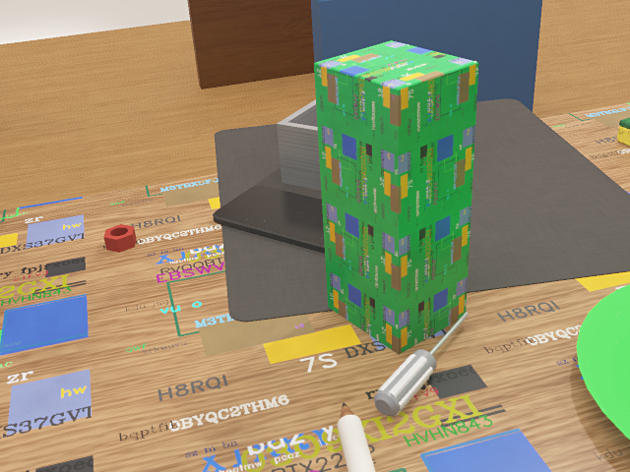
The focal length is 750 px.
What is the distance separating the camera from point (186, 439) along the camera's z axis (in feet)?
1.525

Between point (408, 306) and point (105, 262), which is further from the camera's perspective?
point (105, 262)

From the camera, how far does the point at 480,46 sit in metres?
2.825

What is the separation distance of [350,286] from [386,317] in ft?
0.125

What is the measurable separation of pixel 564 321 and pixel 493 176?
0.247 m

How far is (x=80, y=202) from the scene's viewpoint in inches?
30.29

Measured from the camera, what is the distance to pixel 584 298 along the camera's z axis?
572 millimetres

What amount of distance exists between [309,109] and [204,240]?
0.634 feet

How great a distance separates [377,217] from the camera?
0.486 metres

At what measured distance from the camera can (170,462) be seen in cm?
44.8

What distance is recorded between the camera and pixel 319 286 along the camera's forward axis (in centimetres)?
60.4

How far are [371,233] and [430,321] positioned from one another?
84 mm

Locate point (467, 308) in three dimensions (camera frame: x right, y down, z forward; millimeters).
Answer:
(115, 55, 569)

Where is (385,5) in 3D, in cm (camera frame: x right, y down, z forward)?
(24.9, -81.6, 264.4)

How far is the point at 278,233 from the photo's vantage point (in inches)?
26.35

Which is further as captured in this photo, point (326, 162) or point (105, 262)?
point (105, 262)

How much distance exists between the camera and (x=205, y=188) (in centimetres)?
78.1

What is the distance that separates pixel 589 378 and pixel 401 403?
0.387 feet

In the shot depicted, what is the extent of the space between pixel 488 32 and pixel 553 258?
2364 millimetres

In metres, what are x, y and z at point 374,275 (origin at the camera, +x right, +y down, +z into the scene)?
(0.041, 0.027, 0.512)
